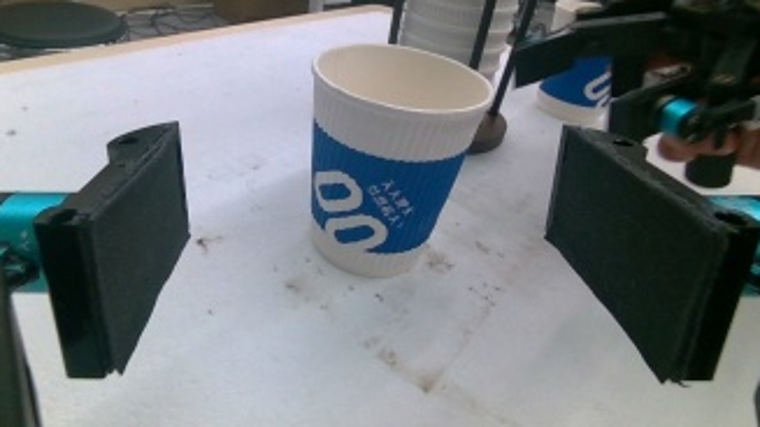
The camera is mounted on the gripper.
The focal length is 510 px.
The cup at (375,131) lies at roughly 19 centimetres from the camera.
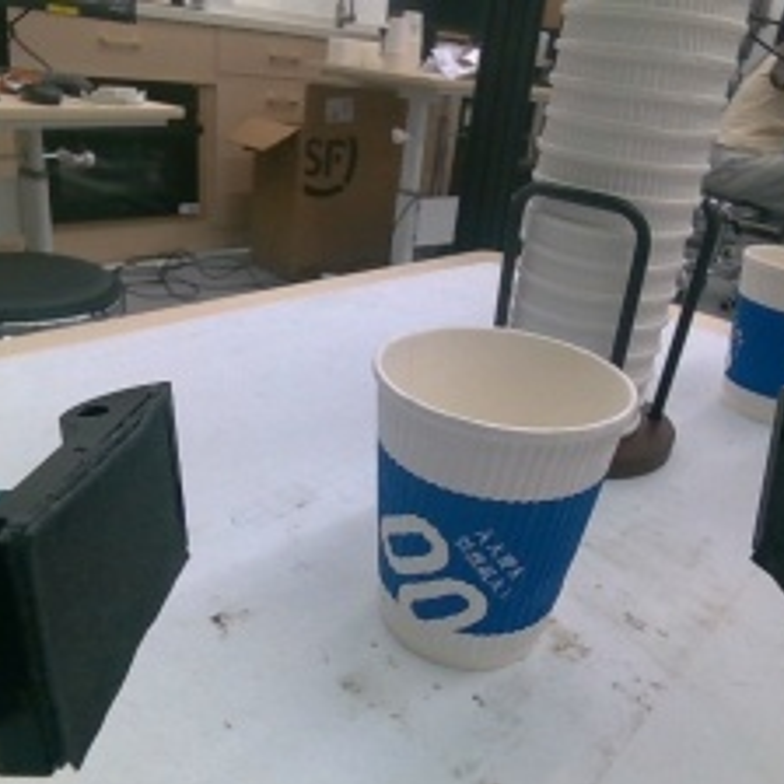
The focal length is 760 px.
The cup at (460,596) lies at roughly 23 centimetres from the camera.
